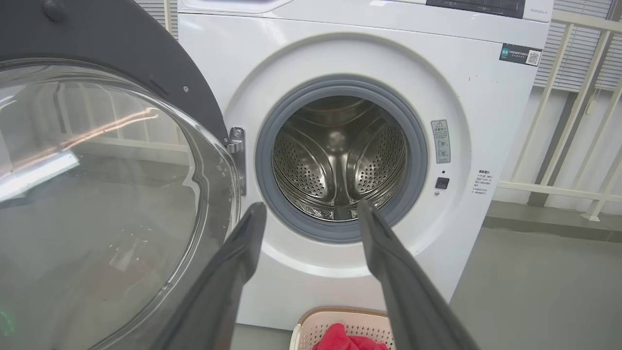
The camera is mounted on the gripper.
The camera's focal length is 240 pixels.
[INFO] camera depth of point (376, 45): 15.3 inches
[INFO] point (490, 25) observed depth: 13.2 inches
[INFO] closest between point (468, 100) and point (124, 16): point (124, 16)
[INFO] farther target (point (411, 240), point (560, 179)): point (560, 179)
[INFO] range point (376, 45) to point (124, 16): 13.6 inches
